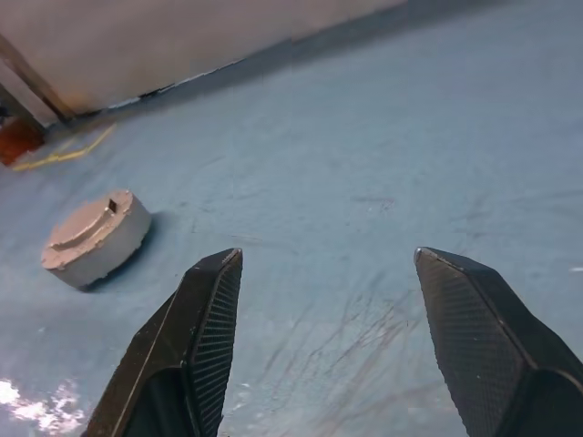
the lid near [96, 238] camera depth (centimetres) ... 29.0
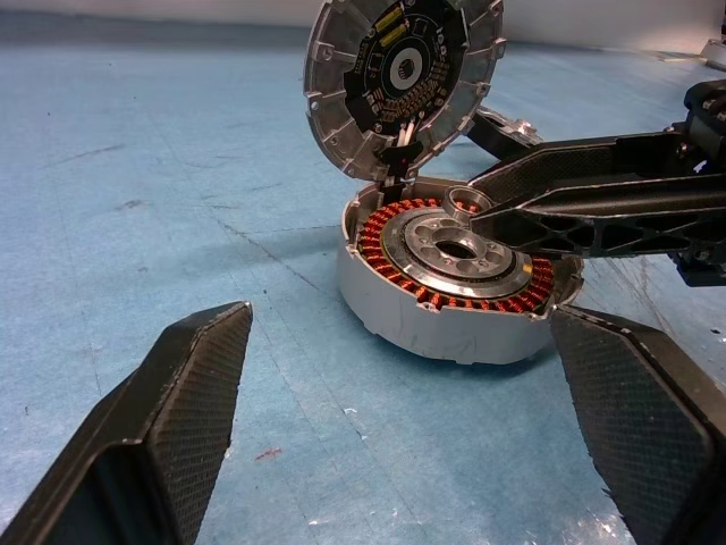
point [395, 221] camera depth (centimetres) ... 18.2
